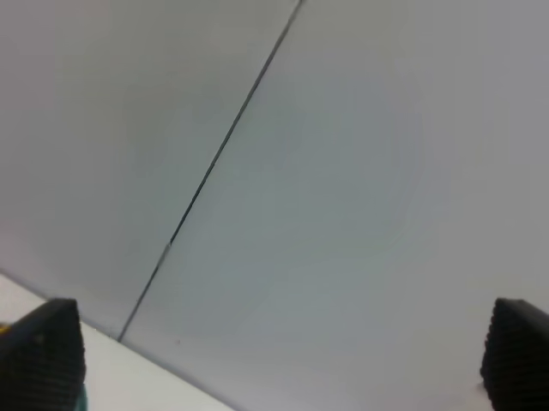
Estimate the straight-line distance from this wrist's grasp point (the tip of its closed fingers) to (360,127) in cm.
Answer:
42.5

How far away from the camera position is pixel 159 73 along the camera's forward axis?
0.536 m

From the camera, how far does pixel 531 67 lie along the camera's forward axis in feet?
1.549

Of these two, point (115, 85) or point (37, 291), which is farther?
point (37, 291)

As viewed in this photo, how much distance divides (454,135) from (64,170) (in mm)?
430

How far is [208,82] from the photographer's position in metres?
0.530

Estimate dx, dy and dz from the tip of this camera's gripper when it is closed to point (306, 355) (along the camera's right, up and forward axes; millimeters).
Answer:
(36, -161, 546)

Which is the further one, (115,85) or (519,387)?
(115,85)

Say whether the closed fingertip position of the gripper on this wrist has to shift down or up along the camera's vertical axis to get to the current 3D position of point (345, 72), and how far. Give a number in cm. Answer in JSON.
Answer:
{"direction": "up", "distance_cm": 15.8}

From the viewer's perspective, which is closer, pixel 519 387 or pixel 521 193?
pixel 519 387

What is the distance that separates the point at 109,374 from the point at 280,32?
454 mm

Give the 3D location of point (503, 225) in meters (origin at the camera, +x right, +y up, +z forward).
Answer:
(0.234, -0.020, 0.542)

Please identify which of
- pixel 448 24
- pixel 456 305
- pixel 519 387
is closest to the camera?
pixel 519 387

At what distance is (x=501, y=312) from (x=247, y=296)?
541mm

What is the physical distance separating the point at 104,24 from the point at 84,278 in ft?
1.063

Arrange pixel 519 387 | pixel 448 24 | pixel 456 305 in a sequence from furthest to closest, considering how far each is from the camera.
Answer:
pixel 456 305 → pixel 448 24 → pixel 519 387

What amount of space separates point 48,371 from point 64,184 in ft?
1.832

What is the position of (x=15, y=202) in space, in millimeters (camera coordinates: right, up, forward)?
(-318, 5, 644)

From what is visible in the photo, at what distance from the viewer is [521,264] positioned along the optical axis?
55.6cm

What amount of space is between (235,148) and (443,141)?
21.2 cm

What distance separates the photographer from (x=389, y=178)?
1.777ft

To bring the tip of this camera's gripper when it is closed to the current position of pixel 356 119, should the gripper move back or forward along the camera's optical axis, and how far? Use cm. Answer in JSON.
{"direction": "forward", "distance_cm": 40.0}

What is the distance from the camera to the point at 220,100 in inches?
21.10

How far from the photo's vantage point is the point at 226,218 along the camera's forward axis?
599 mm

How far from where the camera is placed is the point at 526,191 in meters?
0.522

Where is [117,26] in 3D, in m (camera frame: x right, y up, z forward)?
(-0.157, 0.179, 0.522)

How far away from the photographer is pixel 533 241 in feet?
1.784
